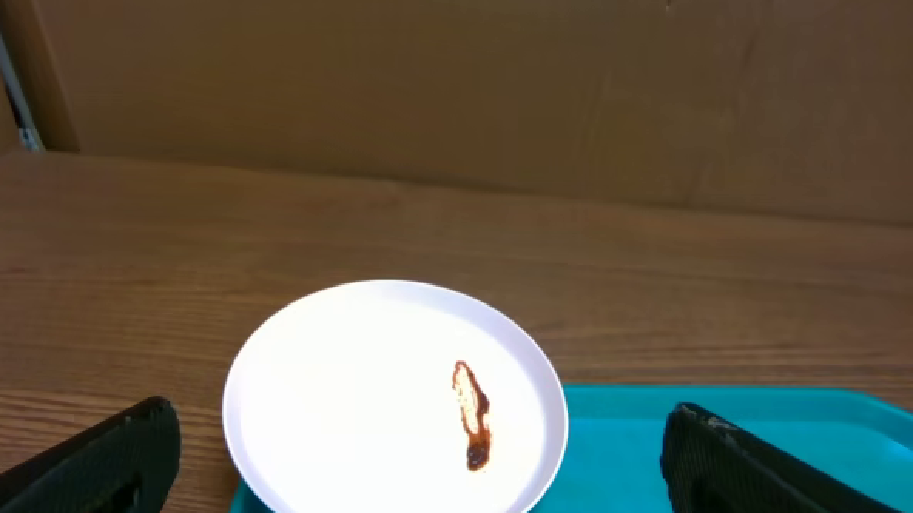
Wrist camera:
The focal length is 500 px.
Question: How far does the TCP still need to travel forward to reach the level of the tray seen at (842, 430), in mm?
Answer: 166 millimetres

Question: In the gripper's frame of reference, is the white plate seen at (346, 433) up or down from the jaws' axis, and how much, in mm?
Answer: down by 148 millimetres

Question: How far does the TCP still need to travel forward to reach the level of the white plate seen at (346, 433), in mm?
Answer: 138 millimetres

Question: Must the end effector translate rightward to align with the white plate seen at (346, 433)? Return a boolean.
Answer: false

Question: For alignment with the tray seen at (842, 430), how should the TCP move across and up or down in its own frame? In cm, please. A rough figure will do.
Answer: right by 27 centimetres, then down by 17 centimetres

